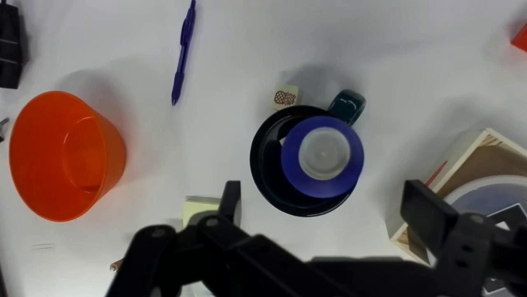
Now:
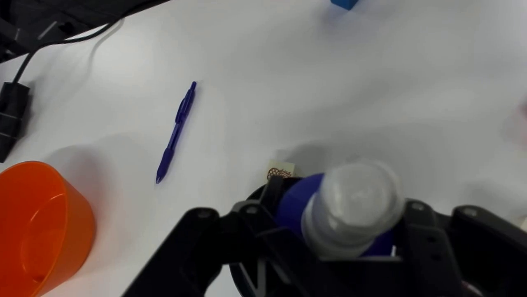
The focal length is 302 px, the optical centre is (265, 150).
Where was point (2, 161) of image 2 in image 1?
[15, 87]
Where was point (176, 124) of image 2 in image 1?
[182, 47]
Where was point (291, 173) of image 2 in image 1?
[296, 95]
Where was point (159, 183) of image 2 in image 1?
[175, 106]
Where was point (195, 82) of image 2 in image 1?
[194, 1]
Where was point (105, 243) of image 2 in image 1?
[136, 158]
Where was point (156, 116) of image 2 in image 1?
[160, 38]
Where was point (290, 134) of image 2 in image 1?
[293, 56]
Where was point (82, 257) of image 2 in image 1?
[120, 170]
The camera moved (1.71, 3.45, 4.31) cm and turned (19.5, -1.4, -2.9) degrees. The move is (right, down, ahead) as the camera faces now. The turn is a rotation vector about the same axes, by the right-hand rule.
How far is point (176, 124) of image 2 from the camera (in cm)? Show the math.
Same point in image 1: (182, 47)
Lens distortion: small
Without the rotation = (182, 47) rotated by (-19.5, 1.4, 2.9) degrees = (197, 150)
Disparity in y = 150 − 124 = 26 px
Pixels from centre = 150 − 150 = 0 px
Depth = (focal length × move down − pixels from centre × move ahead) / disparity = (302 × 3.45 − 0 × 4.31) / 26 = (1041.9 − 0) / 26 = 1041.9 / 26 = 40.1 cm
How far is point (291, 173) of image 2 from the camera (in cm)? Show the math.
Same point in image 1: (296, 95)
Lens distortion: small
Without the rotation = (296, 95) rotated by (-19.5, 1.4, 2.9) degrees = (304, 201)
Disparity in y = 201 − 173 = 28 px
Pixels from centre = 201 − 150 = 51 px
Depth = (focal length × move down − pixels from centre × move ahead) / disparity = (302 × 3.45 − 51 × 4.31) / 28 = (1041.9 − 219.81) / 28 = 822.09 / 28 = 29.4 cm
